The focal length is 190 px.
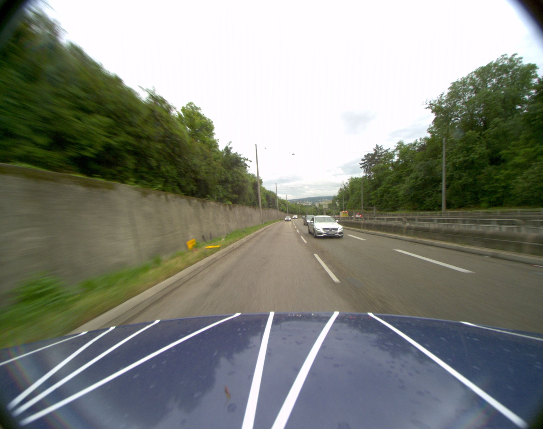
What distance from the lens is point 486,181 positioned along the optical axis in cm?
2354

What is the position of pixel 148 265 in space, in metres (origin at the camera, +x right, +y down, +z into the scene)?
(-3.50, 1.36, 5.35)

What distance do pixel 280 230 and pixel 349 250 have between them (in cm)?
1089

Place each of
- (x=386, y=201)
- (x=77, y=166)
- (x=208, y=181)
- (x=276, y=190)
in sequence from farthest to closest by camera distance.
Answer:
(x=276, y=190) > (x=386, y=201) > (x=208, y=181) > (x=77, y=166)

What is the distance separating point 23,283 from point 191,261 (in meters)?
3.44

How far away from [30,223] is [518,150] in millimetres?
41069

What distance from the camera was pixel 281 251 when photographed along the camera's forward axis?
28.8 ft

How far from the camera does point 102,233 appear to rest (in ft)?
13.9

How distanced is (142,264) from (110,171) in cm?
433

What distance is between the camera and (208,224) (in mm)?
9918

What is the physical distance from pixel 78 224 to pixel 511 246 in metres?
11.7

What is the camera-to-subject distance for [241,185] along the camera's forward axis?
69.5ft

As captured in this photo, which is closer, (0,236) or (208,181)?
(0,236)

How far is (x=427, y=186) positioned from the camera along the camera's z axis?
35879 millimetres

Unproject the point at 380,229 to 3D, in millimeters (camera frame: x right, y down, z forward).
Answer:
(7583, 890, 13364)

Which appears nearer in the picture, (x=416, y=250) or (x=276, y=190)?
(x=416, y=250)

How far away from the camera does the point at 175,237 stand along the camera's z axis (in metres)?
7.03

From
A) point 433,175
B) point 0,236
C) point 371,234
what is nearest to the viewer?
point 0,236

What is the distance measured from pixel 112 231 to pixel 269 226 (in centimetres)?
2024

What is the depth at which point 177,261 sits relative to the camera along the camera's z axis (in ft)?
20.5

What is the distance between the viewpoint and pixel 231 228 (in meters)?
13.6

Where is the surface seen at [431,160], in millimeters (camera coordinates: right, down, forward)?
(27326, -9677, 32705)

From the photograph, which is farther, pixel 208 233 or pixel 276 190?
pixel 276 190
